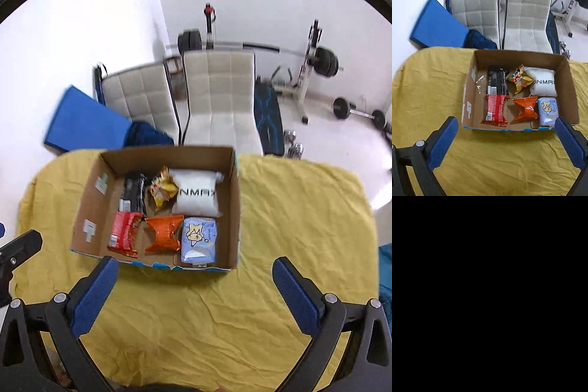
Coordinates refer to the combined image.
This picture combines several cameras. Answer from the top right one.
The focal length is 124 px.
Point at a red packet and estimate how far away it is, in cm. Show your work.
Pixel: (495, 110)
Edge pixels: (494, 125), (497, 94)
Apparent size = sqrt((497 - 494)^2 + (125 - 94)^2) = 31 px
Physical size ≈ 10.3 cm
Distance = focal length * physical size / apparent size = 124 * 10.3 / 31 = 41.2 cm
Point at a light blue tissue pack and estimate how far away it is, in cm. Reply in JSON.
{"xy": [548, 109], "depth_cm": 38.8}
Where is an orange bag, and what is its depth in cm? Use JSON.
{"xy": [525, 109], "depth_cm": 37.6}
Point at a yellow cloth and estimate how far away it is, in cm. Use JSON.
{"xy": [428, 89], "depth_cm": 43.4}
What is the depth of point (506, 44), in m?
0.998
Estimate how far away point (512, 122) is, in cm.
40.3
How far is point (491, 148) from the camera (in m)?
0.361
